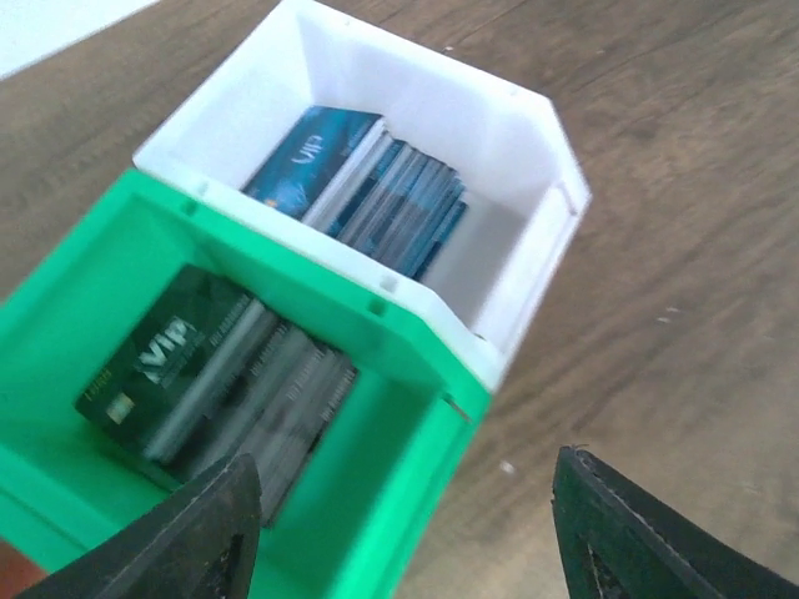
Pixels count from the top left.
Q1. to reach the white bin @ (312, 55) do the jaws go right?
A1. no

Q2. Work out whether, in its camera frame, the gripper shifts up or down to point straight at the white bin @ (312, 55).
A2. up

Q3. How much distance separates the camera from the white bin @ (312, 55) (mm)?
A3. ~261 mm

